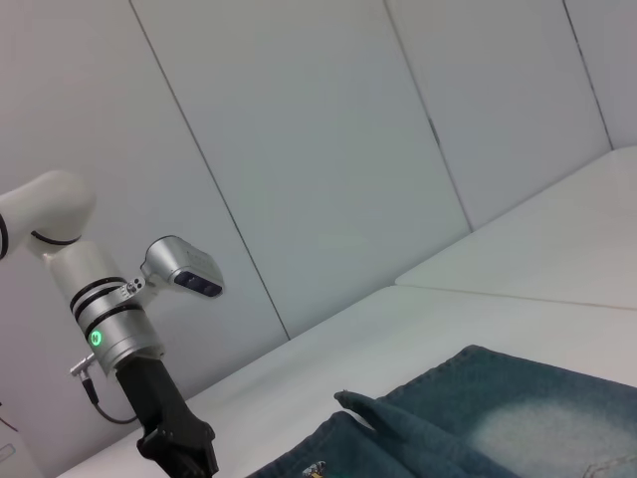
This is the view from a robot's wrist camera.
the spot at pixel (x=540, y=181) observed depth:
1155 millimeters
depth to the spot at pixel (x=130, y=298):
609 millimeters
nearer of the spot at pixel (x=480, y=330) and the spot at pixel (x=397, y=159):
The spot at pixel (x=480, y=330)
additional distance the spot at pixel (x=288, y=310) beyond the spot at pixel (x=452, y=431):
445 millimeters
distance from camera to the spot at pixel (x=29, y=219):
599 millimeters
